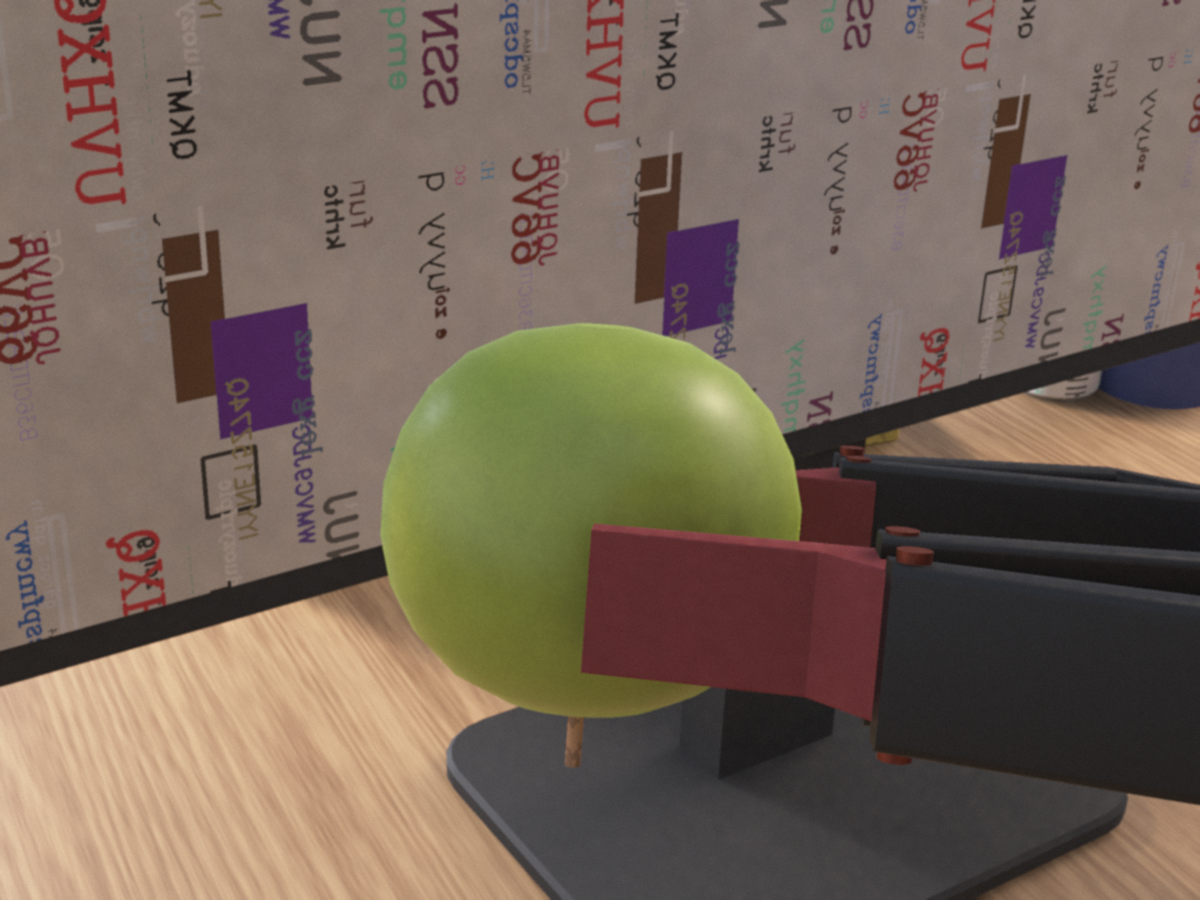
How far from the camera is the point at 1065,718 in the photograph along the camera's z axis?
0.665 ft

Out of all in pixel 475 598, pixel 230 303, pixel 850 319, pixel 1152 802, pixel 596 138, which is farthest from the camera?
pixel 1152 802

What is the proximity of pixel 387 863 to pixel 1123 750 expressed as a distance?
43.8 centimetres

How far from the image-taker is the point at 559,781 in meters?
0.630

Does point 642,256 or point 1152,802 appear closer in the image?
point 642,256

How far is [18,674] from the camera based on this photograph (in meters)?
0.443

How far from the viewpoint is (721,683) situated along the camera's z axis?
0.750 feet

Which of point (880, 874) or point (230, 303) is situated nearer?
point (230, 303)

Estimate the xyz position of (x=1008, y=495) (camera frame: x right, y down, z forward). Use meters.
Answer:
(0.071, 0.008, 0.294)

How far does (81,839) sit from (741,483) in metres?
0.440

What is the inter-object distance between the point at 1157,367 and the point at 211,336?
26.03 inches

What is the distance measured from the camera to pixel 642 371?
0.245 meters

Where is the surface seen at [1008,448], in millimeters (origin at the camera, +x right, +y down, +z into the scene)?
(219, -1, 910)

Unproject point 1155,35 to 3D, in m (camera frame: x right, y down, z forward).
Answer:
(0.191, -0.143, 0.585)

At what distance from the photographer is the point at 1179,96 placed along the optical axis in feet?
1.986

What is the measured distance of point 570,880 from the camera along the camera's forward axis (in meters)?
0.582

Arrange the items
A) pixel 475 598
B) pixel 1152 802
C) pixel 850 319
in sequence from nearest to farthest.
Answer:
pixel 475 598, pixel 850 319, pixel 1152 802

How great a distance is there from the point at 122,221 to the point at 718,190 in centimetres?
18.0

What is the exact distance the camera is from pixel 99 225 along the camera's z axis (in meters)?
0.406

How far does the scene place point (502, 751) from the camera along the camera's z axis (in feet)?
2.117

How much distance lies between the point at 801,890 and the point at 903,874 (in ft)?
0.124

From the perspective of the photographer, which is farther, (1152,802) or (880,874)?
(1152,802)
